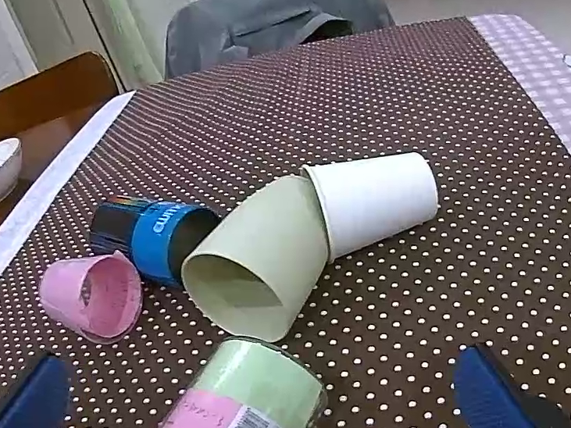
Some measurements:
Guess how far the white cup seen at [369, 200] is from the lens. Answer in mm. Roughly 323mm.
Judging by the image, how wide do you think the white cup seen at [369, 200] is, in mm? Around 57mm, I'd say.
